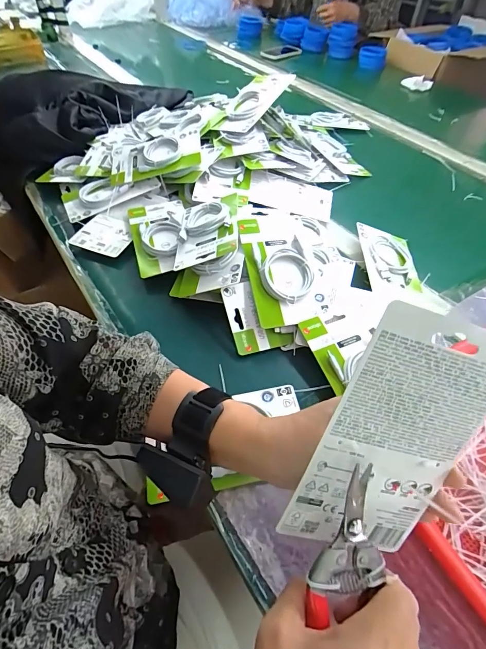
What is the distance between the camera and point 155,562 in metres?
0.399

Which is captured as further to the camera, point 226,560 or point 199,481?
point 226,560

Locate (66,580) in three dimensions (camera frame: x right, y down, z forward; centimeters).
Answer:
(-12.1, 17.5, 24.3)

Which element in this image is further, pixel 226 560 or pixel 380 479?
pixel 226 560

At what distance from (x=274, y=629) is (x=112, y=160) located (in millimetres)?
767

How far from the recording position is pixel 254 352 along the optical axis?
1.575 ft

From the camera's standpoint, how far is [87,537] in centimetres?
28.8

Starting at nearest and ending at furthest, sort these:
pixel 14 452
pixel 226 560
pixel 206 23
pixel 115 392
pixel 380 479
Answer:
pixel 14 452 < pixel 380 479 < pixel 115 392 < pixel 226 560 < pixel 206 23

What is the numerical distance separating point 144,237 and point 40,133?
15.59 inches

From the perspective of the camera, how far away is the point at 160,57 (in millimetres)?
1783

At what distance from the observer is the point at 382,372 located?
0.696 feet

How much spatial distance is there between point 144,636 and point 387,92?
5.028 feet

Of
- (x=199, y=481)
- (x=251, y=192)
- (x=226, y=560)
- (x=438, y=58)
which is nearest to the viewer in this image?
(x=199, y=481)

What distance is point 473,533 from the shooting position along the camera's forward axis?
0.335m

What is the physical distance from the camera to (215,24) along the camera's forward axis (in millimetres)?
1567

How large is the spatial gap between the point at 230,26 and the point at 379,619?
6.546ft

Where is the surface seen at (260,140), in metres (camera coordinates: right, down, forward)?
(0.032, -0.351, 0.676)

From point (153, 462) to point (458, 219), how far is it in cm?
77.7

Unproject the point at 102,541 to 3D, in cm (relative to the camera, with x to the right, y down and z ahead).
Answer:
(-11.5, 17.7, 29.1)

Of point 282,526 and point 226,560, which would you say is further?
point 226,560

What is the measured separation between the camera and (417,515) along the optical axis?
260 millimetres

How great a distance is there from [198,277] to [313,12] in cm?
175.0

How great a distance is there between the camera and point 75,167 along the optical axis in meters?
0.737
